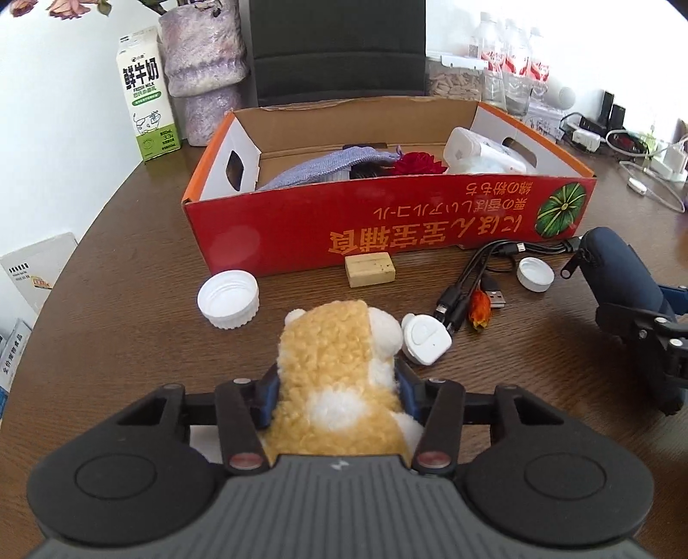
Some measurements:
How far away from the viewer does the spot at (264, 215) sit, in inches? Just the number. 7.4
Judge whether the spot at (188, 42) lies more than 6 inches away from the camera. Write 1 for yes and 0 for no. 1
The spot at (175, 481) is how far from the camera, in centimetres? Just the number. 4.7
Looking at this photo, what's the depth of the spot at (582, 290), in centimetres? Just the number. 20.9
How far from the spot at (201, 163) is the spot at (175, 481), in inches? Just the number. 8.8
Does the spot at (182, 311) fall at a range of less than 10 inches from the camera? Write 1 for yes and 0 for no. 1
